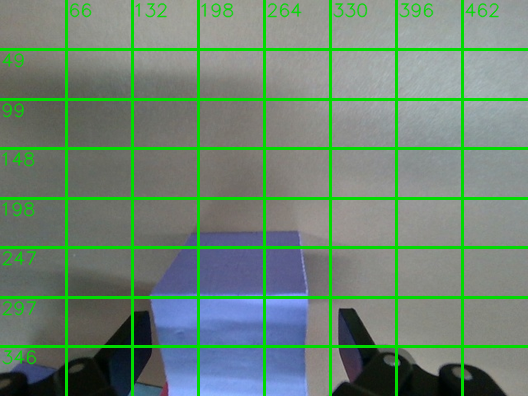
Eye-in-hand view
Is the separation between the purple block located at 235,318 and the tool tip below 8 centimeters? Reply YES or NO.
YES
